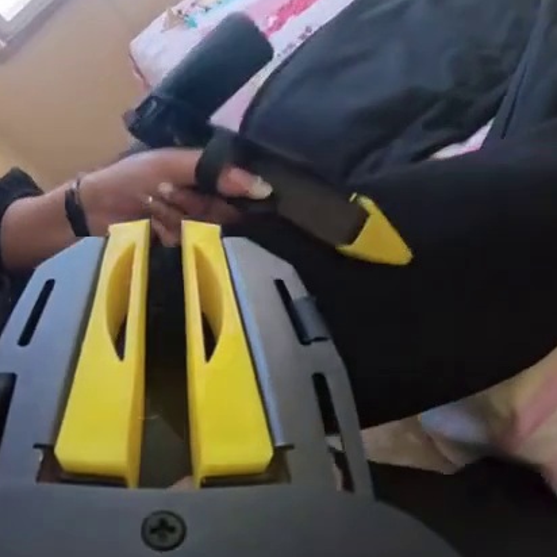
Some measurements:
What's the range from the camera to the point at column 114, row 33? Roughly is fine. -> The range from the camera to the point at column 114, row 33 is 132 cm.
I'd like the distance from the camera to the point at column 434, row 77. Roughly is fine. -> As far as I can tell, the point at column 434, row 77 is 37 cm from the camera.
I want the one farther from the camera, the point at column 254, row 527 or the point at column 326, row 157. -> For the point at column 254, row 527 versus the point at column 326, row 157, the deeper object is the point at column 326, row 157.
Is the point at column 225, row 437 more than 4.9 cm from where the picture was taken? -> yes
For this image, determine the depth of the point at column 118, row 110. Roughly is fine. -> The depth of the point at column 118, row 110 is 155 cm.
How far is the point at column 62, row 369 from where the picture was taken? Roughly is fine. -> The distance between the lens and the point at column 62, row 369 is 7 cm.
